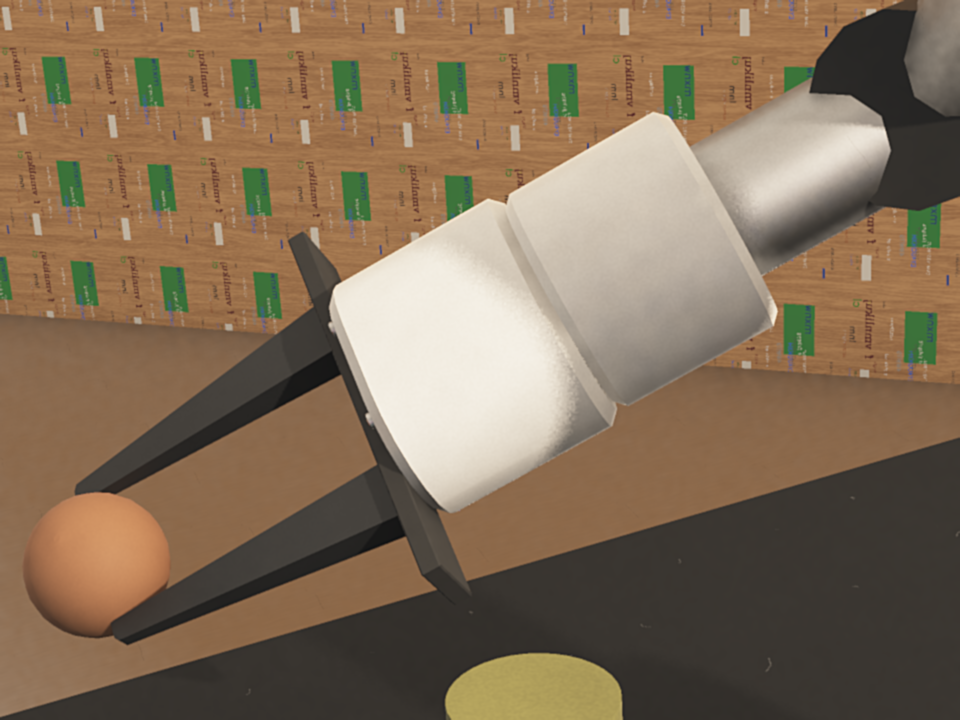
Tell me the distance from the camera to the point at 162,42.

3.3 m

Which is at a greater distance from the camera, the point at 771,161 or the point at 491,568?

the point at 491,568

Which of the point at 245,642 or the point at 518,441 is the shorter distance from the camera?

the point at 518,441

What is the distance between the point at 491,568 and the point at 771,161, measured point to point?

2.0 m

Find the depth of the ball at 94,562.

0.5 m

